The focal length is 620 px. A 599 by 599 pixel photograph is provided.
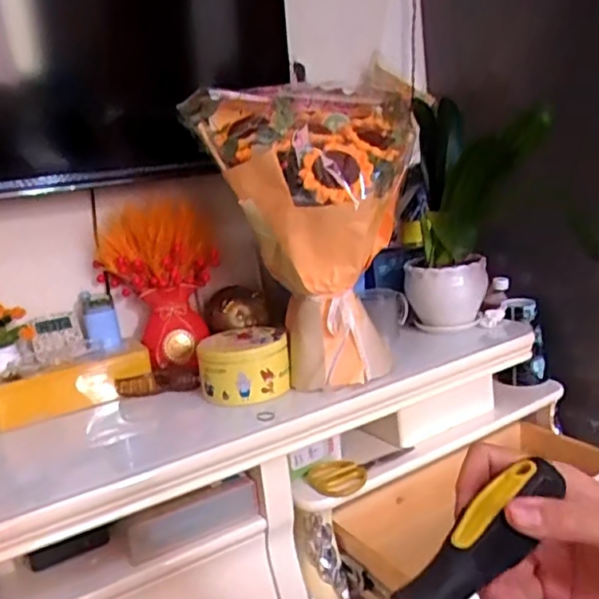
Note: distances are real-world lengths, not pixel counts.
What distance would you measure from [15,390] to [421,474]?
2.090 feet

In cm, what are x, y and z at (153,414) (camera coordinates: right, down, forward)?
(-22.8, 18.0, 96.3)

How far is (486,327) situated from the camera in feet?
3.55

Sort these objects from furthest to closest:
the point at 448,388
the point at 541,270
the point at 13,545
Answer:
the point at 541,270 → the point at 448,388 → the point at 13,545

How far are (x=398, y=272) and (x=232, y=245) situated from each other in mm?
301

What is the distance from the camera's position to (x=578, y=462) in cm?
116.3

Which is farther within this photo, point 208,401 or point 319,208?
point 208,401

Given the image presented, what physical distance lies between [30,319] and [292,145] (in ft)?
1.62

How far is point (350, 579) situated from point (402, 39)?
3.231 ft

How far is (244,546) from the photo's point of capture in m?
0.84

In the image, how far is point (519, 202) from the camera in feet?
3.41

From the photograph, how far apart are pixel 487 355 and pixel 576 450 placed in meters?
0.33

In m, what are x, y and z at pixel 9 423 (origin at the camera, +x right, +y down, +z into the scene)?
(-0.424, 0.182, 0.901)

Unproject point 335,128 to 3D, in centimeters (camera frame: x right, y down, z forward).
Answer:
(5.1, -24.2, 87.7)

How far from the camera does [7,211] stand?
929 millimetres

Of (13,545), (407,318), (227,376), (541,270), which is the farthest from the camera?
(541,270)

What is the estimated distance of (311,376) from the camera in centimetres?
98.0

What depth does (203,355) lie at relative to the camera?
2.907 ft

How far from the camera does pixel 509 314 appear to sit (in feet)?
3.65

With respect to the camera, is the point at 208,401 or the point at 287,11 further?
the point at 287,11

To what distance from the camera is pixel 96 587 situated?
0.74 meters

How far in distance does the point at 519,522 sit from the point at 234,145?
0.63m

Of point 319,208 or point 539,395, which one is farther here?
point 539,395
